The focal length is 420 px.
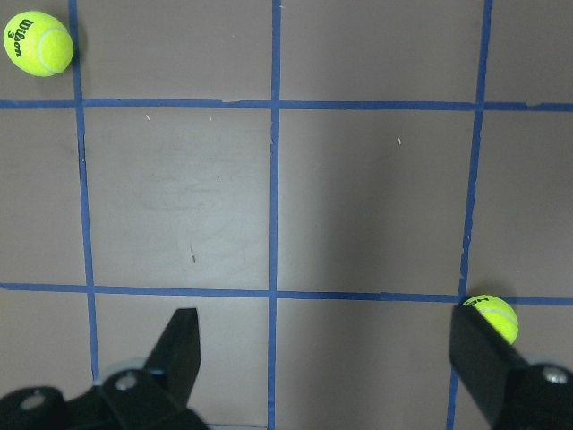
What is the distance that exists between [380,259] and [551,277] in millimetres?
212

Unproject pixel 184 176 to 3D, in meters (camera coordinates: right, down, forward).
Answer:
(-0.133, -0.046, 0.512)

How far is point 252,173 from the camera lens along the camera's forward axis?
508 millimetres

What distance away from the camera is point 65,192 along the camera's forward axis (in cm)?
52.1

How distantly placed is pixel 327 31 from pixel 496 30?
19.1 cm

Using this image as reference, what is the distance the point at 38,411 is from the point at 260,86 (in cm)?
44.6

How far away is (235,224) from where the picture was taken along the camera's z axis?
1.706ft

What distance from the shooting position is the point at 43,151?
0.51 metres

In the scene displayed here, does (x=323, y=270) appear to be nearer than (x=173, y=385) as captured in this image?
No

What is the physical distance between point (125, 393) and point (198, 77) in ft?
1.48

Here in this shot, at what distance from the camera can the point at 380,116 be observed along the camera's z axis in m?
0.49

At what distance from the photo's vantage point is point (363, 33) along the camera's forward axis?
0.48m

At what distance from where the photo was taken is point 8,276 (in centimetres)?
54.3

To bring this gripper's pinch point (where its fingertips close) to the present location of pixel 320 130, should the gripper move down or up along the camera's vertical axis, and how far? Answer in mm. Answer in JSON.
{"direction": "up", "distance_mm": 137}

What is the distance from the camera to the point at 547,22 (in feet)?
1.54

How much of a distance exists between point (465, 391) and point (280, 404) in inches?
9.55

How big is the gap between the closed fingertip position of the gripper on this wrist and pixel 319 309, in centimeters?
38.5

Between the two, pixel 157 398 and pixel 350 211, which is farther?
pixel 350 211

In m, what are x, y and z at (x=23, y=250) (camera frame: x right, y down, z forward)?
(-0.347, 0.047, 0.536)

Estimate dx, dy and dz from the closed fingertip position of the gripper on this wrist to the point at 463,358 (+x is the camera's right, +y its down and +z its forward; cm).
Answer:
(4.2, 0.7, -2.6)

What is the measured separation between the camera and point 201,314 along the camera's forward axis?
54.1 centimetres

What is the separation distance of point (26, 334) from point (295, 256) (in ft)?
1.23

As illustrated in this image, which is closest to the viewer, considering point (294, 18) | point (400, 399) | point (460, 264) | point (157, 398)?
point (157, 398)

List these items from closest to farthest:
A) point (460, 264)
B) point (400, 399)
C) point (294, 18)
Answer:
point (294, 18)
point (460, 264)
point (400, 399)

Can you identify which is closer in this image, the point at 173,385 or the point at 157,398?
the point at 157,398

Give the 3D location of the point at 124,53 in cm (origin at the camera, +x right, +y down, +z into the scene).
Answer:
(-19.8, -18.8, 49.0)

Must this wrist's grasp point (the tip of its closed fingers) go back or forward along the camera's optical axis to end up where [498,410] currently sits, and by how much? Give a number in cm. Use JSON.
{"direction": "back", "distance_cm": 5.9}
